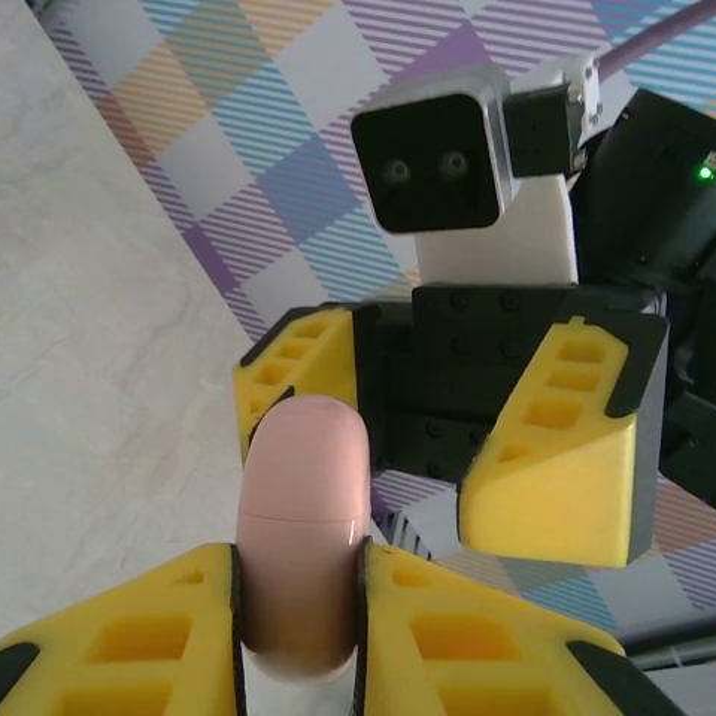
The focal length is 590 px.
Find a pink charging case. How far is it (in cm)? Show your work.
Location: (303, 506)
Opposite edges: (287, 676), (316, 396)
Size in the image = sqrt((316 - 287)^2 + (676 - 396)^2) = 281 px
Real size: about 4.2 cm
Depth = focal length * real size / size in the image = 590 * 4.2 / 281 = 8.8 cm
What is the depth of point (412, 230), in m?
0.182
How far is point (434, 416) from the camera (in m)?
0.200
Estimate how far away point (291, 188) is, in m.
0.649
